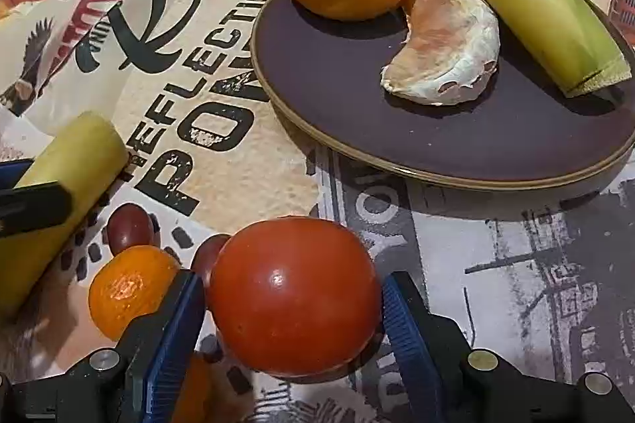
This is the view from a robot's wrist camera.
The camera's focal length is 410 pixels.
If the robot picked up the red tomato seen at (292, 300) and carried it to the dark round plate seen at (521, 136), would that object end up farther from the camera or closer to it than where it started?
Farther.
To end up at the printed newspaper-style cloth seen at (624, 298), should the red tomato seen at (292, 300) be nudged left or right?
Right.
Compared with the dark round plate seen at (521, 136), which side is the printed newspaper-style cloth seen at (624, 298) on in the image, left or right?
Right.
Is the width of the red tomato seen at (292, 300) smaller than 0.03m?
No.
